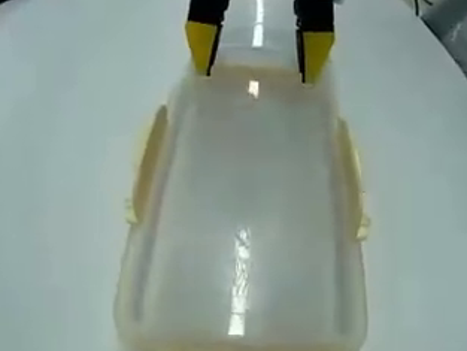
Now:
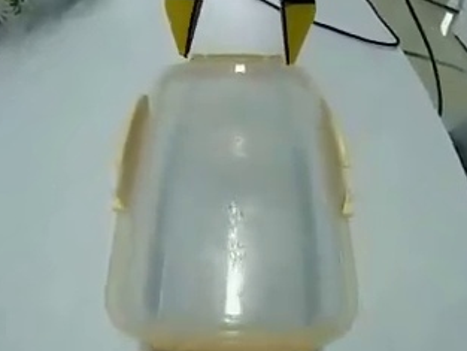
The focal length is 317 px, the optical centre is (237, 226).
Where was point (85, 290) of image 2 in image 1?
[152, 37]
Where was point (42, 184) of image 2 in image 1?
[120, 9]
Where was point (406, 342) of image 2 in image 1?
[394, 77]
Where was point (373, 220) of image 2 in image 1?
[357, 28]
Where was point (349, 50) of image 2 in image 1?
out of view
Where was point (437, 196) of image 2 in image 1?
[407, 32]
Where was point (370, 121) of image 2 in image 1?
out of view
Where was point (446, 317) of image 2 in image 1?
[424, 78]
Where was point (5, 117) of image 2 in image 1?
out of view
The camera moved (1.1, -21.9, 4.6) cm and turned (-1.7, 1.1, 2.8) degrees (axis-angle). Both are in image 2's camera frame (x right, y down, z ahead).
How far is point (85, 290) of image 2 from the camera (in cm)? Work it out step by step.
Match in image 1: (152, 37)
Lens distortion: too large to triangulate
Estimated depth ≈ 19.3 cm
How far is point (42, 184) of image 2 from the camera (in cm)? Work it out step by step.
Match in image 1: (120, 9)
Lens distortion: too large to triangulate
Estimated depth ≈ 23.1 cm
